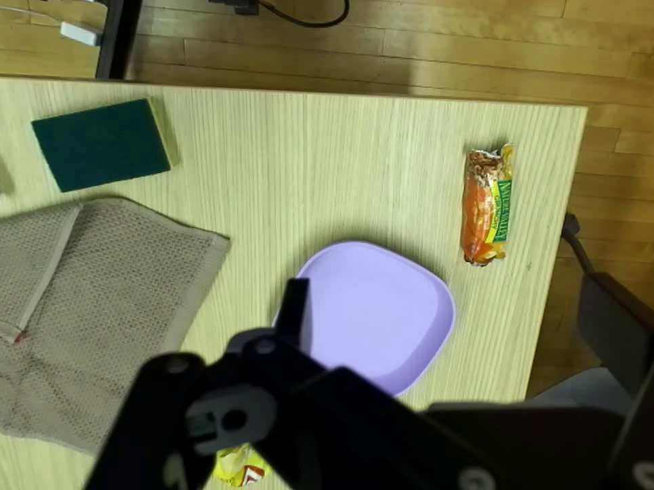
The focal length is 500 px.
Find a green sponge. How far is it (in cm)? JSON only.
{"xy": [100, 143], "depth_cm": 46.7}
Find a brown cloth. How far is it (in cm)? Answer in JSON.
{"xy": [79, 280], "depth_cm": 53.3}
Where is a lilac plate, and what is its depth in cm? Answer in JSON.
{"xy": [382, 301], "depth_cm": 56.1}
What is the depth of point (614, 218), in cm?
132.3
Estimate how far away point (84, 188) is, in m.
0.482
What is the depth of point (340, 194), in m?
0.515
